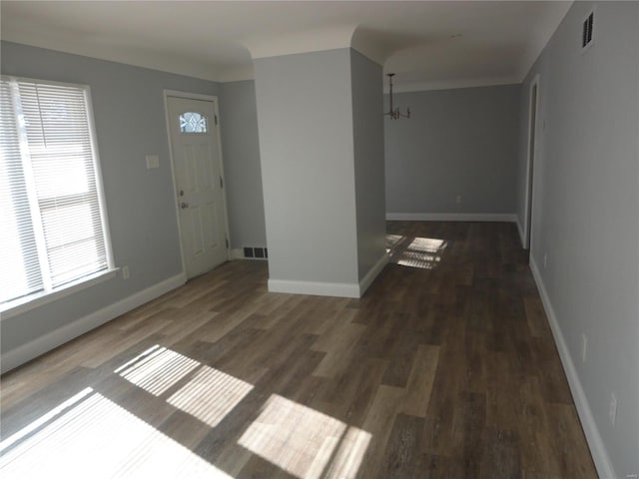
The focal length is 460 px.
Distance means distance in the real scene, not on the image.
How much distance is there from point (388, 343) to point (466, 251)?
9.93 ft

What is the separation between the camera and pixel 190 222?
534 cm

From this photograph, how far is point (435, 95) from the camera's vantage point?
26.0 ft

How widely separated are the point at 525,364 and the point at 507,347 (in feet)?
0.85

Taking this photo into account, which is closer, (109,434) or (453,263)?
(109,434)

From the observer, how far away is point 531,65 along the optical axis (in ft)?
18.3

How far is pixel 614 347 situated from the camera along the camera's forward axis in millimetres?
1868

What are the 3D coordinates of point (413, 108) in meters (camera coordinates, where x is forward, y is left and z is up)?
(8.07, -1.64, 2.28)

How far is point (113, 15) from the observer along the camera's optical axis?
3.20 meters

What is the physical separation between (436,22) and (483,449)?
3141mm

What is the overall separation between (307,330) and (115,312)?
71.2 inches

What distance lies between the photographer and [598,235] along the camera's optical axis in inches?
85.0

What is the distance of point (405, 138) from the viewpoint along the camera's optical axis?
8234 millimetres

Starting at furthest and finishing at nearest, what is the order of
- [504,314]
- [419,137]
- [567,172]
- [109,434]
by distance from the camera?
1. [419,137]
2. [504,314]
3. [567,172]
4. [109,434]

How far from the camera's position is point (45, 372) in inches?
127

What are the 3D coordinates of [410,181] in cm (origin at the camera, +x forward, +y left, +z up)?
(838, -165, 105)

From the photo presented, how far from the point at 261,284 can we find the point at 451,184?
457 centimetres

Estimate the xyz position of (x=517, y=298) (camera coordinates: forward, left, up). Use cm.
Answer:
(420, -179, -54)

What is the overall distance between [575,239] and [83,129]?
3756 millimetres

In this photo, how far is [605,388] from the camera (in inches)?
78.5

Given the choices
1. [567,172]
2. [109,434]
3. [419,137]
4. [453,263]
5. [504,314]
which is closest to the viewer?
[109,434]

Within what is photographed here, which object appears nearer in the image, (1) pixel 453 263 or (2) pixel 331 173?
(2) pixel 331 173

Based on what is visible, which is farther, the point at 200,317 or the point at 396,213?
the point at 396,213
